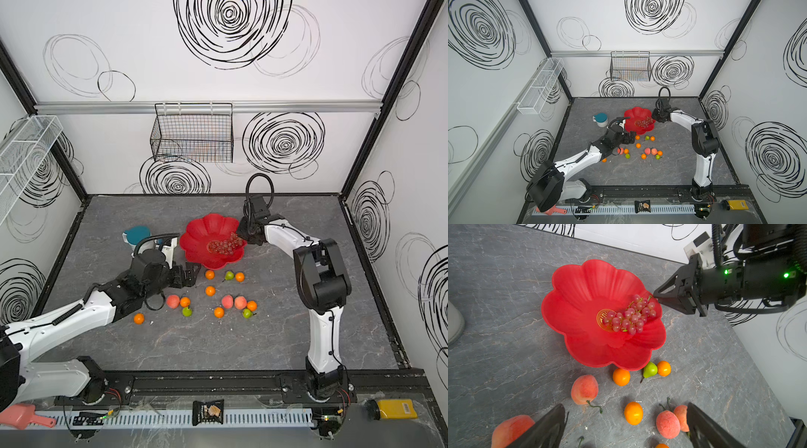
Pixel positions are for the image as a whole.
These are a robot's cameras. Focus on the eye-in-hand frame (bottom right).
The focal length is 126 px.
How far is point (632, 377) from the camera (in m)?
0.267
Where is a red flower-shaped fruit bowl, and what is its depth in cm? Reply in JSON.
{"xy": [584, 292], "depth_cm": 29.1}
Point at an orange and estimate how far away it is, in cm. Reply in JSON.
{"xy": [633, 413], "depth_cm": 21.0}
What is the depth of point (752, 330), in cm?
52.4
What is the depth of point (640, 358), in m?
0.246
